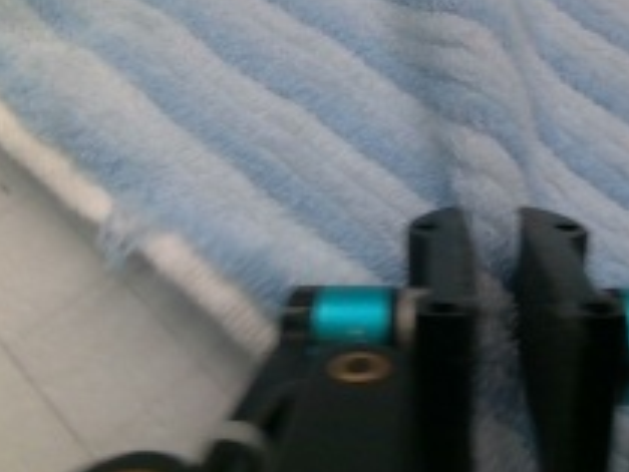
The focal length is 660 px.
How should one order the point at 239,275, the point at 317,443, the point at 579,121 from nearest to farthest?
1. the point at 317,443
2. the point at 239,275
3. the point at 579,121

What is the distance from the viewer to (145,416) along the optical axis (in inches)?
4.21

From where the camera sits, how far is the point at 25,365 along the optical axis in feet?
0.370

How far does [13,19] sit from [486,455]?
0.129 meters

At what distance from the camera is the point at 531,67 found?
13.7cm

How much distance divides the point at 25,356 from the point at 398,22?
0.312ft

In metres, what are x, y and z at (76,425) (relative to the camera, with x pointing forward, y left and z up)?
(0.107, 0.035, -0.029)

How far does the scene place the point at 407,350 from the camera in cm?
7.6

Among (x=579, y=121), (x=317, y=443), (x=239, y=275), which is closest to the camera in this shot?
(x=317, y=443)

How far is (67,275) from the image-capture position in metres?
0.121

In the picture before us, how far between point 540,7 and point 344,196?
80 mm

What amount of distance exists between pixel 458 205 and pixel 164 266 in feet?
0.154

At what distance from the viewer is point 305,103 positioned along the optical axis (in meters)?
0.125

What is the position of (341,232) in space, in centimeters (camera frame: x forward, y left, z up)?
(11.5, -0.5, 0.1)

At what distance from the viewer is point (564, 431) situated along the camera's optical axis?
0.075m

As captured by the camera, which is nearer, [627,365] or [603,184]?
[627,365]

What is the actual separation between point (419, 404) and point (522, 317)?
0.026 metres

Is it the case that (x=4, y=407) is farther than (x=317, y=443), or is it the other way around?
(x=4, y=407)

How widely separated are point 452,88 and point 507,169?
0.022 meters

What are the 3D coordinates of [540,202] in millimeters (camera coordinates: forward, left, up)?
(112, -40, 6)

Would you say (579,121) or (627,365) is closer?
(627,365)

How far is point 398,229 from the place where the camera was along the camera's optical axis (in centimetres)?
11.1

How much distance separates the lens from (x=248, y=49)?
0.443ft
